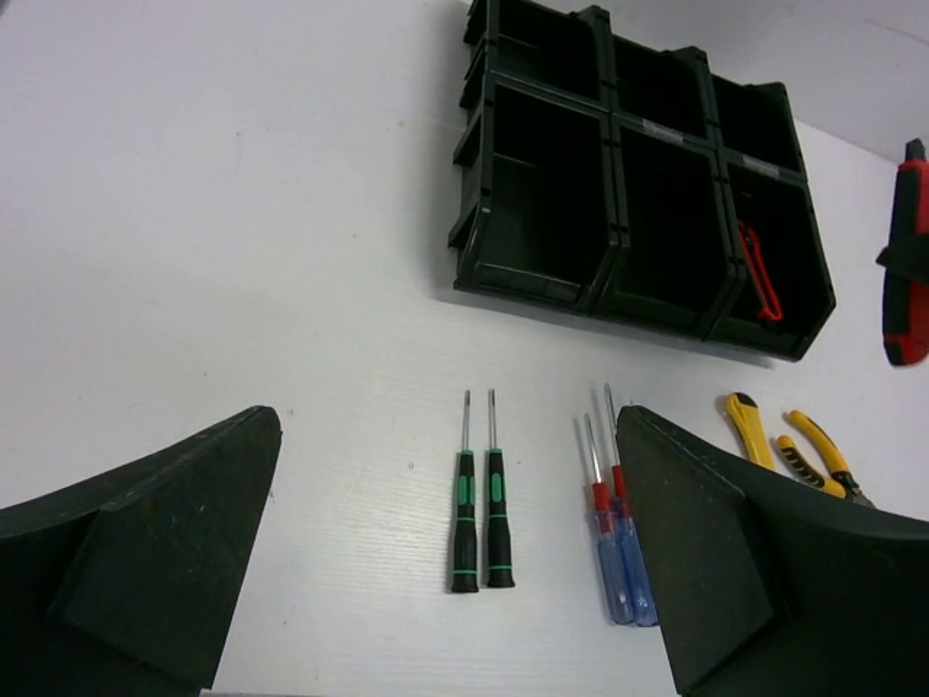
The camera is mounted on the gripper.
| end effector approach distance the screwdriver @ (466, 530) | 7.1 centimetres. |
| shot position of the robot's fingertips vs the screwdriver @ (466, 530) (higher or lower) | Higher. |
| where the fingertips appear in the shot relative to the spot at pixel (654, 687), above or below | Above. |
